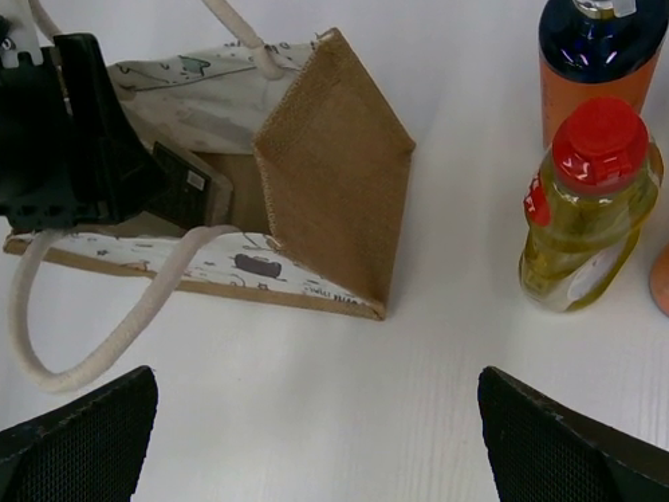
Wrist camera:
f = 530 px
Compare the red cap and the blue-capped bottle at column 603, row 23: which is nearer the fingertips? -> red cap
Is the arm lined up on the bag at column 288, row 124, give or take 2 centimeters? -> no
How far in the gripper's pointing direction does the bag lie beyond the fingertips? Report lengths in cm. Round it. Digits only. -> 17
